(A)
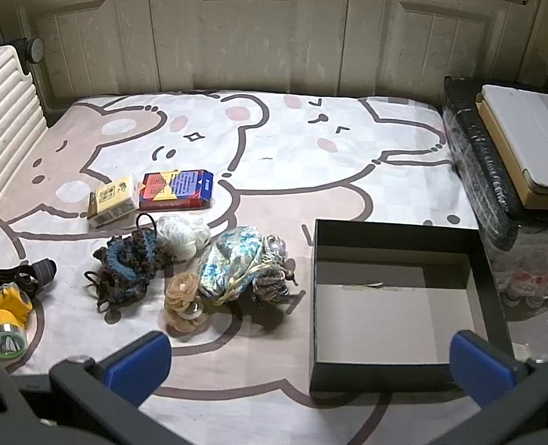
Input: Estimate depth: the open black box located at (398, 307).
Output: about 473 mm
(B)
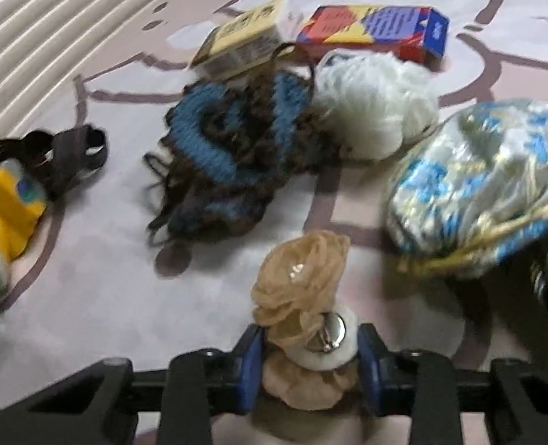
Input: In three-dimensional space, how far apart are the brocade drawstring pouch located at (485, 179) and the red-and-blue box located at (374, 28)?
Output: about 175 mm
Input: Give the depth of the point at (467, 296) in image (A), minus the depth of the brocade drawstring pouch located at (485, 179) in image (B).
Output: 340 mm
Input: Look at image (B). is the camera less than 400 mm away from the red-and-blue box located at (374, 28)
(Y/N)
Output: Y
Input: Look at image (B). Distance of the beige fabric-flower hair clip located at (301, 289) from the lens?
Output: about 126 mm
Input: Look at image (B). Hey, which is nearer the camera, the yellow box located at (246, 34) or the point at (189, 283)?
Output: the point at (189, 283)
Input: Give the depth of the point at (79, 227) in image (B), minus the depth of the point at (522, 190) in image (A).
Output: -228 mm
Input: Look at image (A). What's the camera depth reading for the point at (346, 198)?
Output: about 597 mm
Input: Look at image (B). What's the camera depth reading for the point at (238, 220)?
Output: about 199 mm
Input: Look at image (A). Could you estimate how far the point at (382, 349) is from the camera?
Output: about 438 mm
